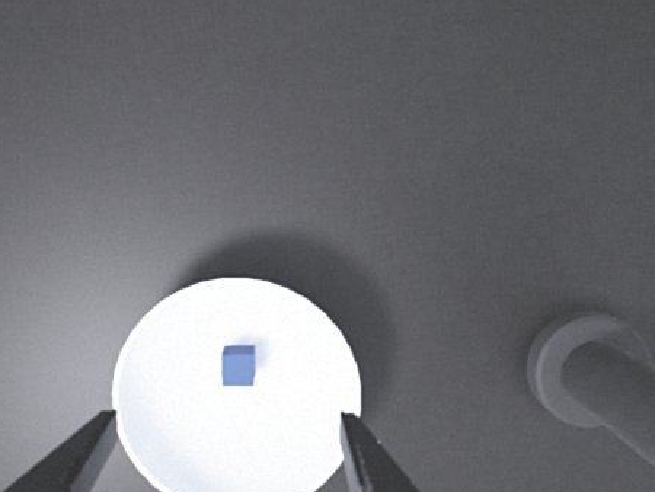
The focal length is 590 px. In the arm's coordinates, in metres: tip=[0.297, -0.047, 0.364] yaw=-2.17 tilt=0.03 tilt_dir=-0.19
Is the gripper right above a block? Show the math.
Block: pixel (237, 366)
Spot straight below the gripper: (262, 255)
Offset right in the image ~ -0.017 m
Offset up in the image ~ -0.080 m
Image right, in the arm's axes = (cos(yaw), sin(yaw)) = (cos(-2.17), sin(-2.17)) = (-0.564, -0.826)
Image up, in the arm's axes = (-sin(yaw), cos(yaw)) = (0.826, -0.564)
Move = offset right * image right + offset up * image up = -0.017 * (-0.564, -0.826) + (-0.080) * (0.826, -0.564) = (-0.056, 0.059) m
Goal = tip + move = (0.297, -0.047) + (-0.056, 0.059) = (0.241, 0.012) m
Distance to move = sqrt((-0.056)**2 + 0.059**2) = 0.081 m
Lined up (within 0.02 m)? 0.081 >= 0.02, so no
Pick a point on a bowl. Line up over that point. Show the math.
Bowl: pixel (235, 427)
Spot straight below the gripper: (262, 255)
Offset right in the image ~ -0.021 m
Offset up in the image ~ -0.139 m
Image right, in the arm's axes = (cos(yaw), sin(yaw)) = (cos(-2.17), sin(-2.17)) = (-0.564, -0.826)
Image up, in the arm's axes = (-sin(yaw), cos(yaw)) = (0.826, -0.564)
Move = offset right * image right + offset up * image up = -0.021 * (-0.564, -0.826) + (-0.139) * (0.826, -0.564) = (-0.103, 0.096) m
Goal = tip + move = (0.297, -0.047) + (-0.103, 0.096) = (0.194, 0.049) m
Distance to move = sqrt((-0.103)**2 + 0.096**2) = 0.141 m
Lined up to begin with (within 0.02 m)? 0.141 >= 0.02, so no
